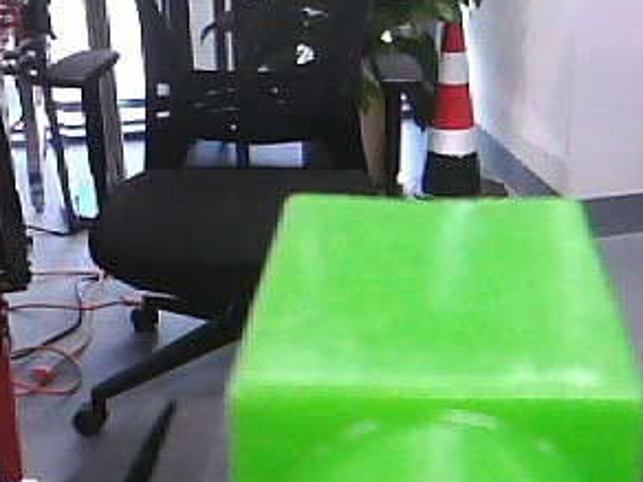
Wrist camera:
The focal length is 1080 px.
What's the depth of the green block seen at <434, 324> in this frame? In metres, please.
From the viewpoint of this photo, the green block seen at <434, 324> is 0.091 metres away.

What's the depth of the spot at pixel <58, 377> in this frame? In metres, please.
From the viewpoint of this photo, the spot at pixel <58, 377> is 2.192 metres away.

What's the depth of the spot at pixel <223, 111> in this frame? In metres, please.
From the viewpoint of this photo, the spot at pixel <223, 111> is 2.147 metres away.

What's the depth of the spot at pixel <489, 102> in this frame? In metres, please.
From the viewpoint of this photo, the spot at pixel <489, 102> is 3.004 metres away.

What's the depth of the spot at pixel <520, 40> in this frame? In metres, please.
From the viewpoint of this photo, the spot at pixel <520, 40> is 2.759 metres away.

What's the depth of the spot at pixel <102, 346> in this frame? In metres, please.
From the viewpoint of this photo, the spot at pixel <102, 346> is 2.292 metres away.

